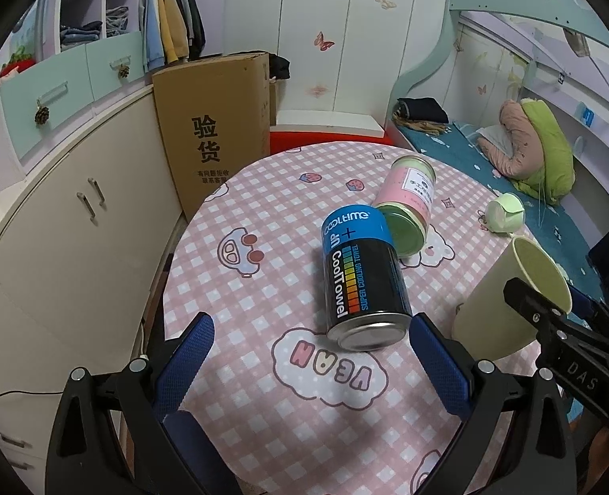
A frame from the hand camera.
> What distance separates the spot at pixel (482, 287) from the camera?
15.4 centimeters
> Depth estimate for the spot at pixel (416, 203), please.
22.3 centimeters
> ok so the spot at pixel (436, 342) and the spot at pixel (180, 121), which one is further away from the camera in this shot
the spot at pixel (180, 121)
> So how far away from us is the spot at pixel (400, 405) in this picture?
15.8 centimeters
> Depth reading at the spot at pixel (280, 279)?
23.7 centimeters
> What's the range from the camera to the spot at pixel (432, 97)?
133.3 centimeters
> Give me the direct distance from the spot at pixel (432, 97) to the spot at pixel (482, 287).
178.4 centimeters
